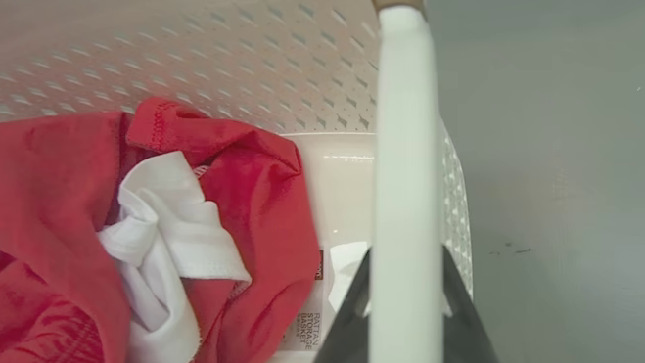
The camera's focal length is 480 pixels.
(1) how far away is pixel (13, 131) from the camera in this shot
Solution: Pixel (13, 131) sits about 24.3 centimeters away.
(2) distance camera pixel (164, 243)
Solution: 22.6 centimeters from the camera.
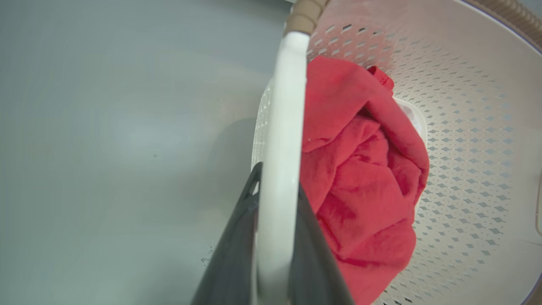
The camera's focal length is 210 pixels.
(3) how far away is pixel (491, 126) from the camera in this shot
Solution: Pixel (491, 126) sits about 21.9 centimeters away.
(4) distance camera pixel (496, 166)
Solution: 21.9 centimeters from the camera.
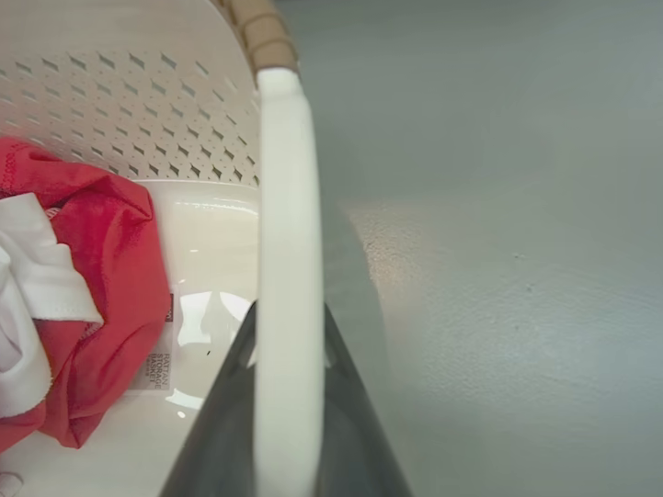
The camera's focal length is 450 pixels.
(5) how far away is pixel (98, 129) from the camera in this shot
Solution: Pixel (98, 129) sits about 20.7 centimeters away.
(6) distance camera pixel (443, 460)
Solution: 19.8 centimeters from the camera.
